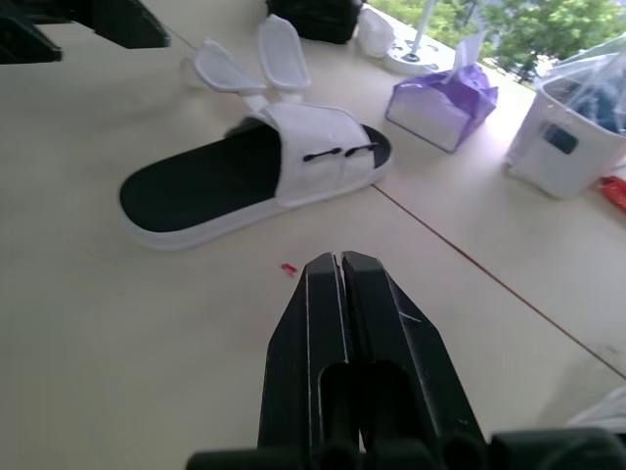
Operator: How much distance separates the camera from the fabric straps at <278, 49>?
1: 0.196m 2: 0.365m 3: 0.105m
Robot: 2: 0.365m
Operator: From where this photo was taken, how far away is pixel <453, 88>?
1: 0.378m 2: 0.230m
Robot: 1: 0.378m
Operator: So how far is the sandal at <245, 180> from the fabric straps at <278, 49>?
1: 0.149m 2: 0.104m
Robot: 1: 0.149m
Operator: How far into the scene is pixel <368, 213>, counting from the camera?
1: 0.115m 2: 0.580m 3: 0.339m 4: 0.198m
Robot: 3: 0.339m
Operator: I'd like to know how much farther pixel <478, 113> is than the sandal at <245, 180> from where the camera is.
1: 0.079m 2: 0.041m 3: 0.021m
Robot: 1: 0.079m
Operator: Compare the depth of pixel <367, 54> and pixel <353, 239>. Which is farther?
1: pixel <353, 239> 2: pixel <367, 54>
Robot: 2: pixel <367, 54>
Operator: Determine the distance from pixel <453, 88> to pixel <227, 67>.
1: 0.116m 2: 0.219m
Robot: 2: 0.219m
Operator: Which is farther away in this picture, pixel <227, 67> or pixel <54, 56>?
1: pixel <54, 56> 2: pixel <227, 67>
Robot: 2: pixel <227, 67>
